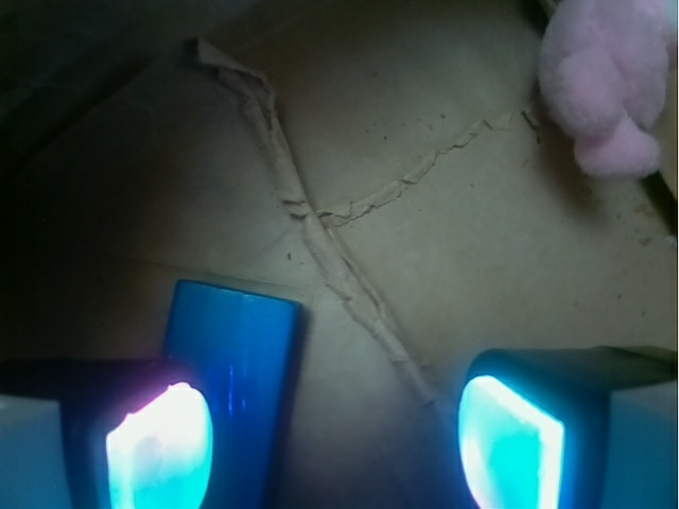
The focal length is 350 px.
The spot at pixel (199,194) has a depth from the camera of 0.111 m.
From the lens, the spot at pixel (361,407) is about 0.101 m away.
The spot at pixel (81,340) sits 0.104 m from the camera.
